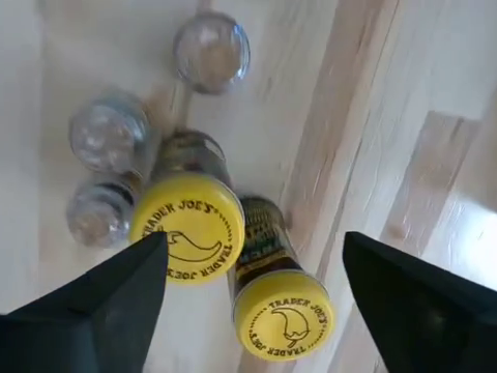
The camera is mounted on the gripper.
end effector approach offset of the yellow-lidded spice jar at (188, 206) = 1 in
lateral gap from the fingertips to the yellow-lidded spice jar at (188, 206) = 1 in left
